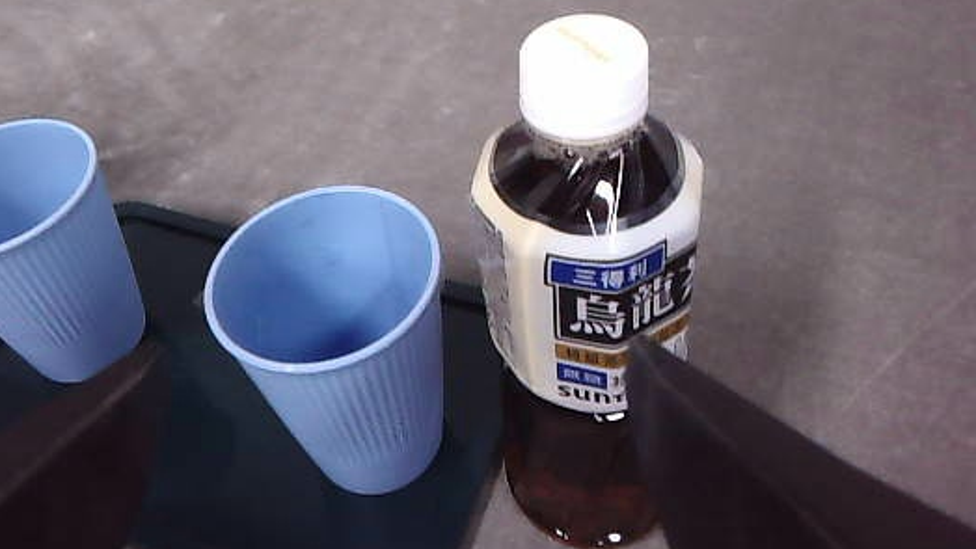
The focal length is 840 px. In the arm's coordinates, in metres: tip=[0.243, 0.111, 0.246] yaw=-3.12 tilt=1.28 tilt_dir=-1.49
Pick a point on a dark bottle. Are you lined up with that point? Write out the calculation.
Dark bottle: pixel (583, 280)
Spot straight below the gripper: below the picture
Gap right in the picture ≈ 0.036 m
Gap up in the picture ≈ 0.069 m
Picture right, in the arm's axes = (cos(yaw), sin(yaw)) = (cos(-3.12), sin(-3.12)) = (-1.000, -0.022)
Picture up, in the arm's axes = (-sin(yaw), cos(yaw)) = (0.022, -1.000)
Move = gap right × picture right + gap up × picture up = 0.036 × (-1.000, -0.022) + 0.069 × (0.022, -1.000) = (-0.034, -0.070) m
Target = tip + move = (0.243, 0.111) + (-0.034, -0.070) = (0.209, 0.041) m
Length of the move = √((-0.034)² + (-0.070)²) = 0.078 m
Lined up (within 0.02 m)? 0.078 ≥ 0.02, so no
